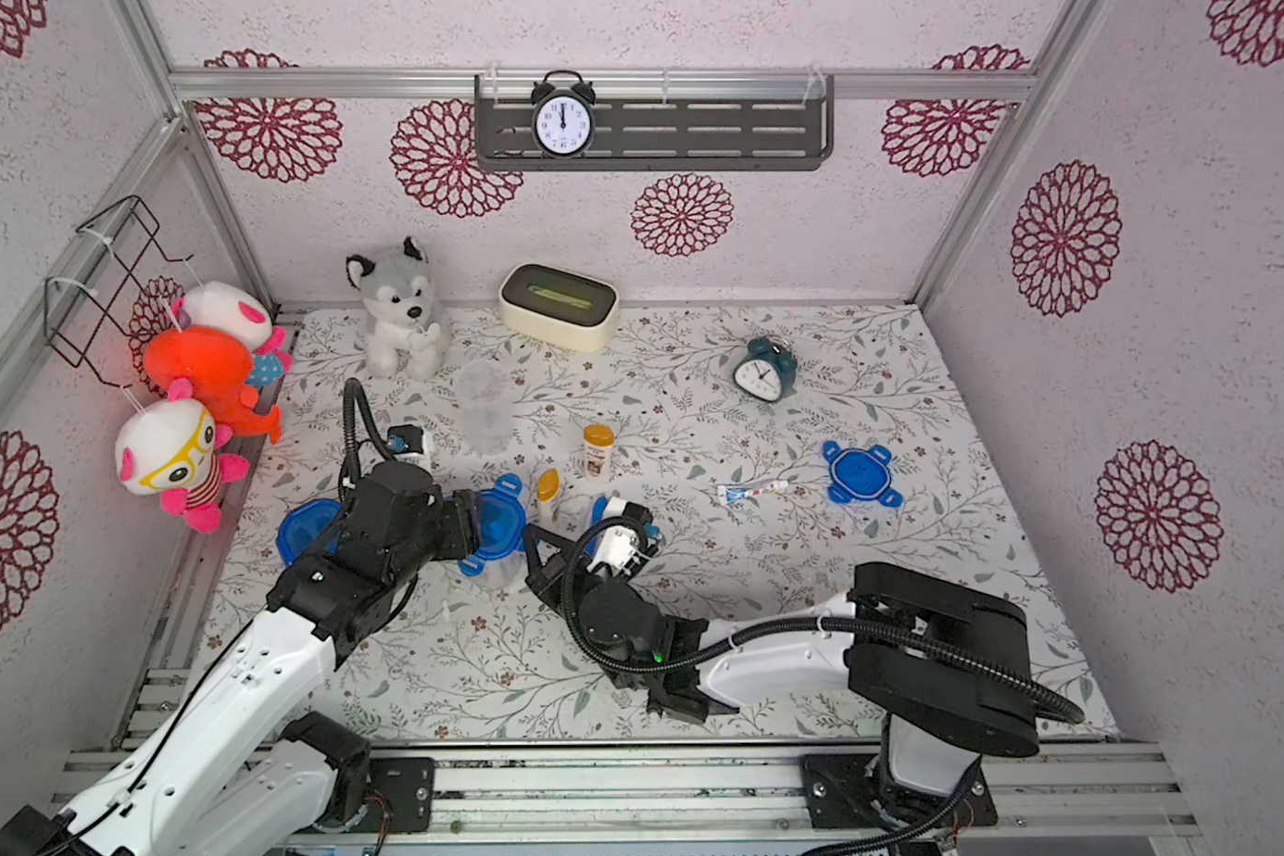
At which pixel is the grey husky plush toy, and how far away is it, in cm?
(409, 331), 104.9 cm
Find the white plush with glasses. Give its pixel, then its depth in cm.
(170, 450), 81.7 cm
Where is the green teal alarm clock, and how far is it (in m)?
(766, 373), 1.077 m
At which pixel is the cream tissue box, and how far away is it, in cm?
(573, 310), 115.1 cm
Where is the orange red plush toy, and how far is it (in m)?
(202, 363), 0.911 m
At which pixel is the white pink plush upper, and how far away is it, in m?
(211, 304), 0.963 m
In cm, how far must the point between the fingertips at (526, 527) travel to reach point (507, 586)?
14.8
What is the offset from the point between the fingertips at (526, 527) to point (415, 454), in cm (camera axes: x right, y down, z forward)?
-11.1, -9.6, -8.8
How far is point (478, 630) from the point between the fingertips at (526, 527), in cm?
17.6
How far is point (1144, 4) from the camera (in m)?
0.802
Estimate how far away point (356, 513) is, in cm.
60.2
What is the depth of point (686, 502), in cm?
98.9
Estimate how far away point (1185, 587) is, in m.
0.760
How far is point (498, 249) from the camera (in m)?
1.199
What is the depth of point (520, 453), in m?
1.046
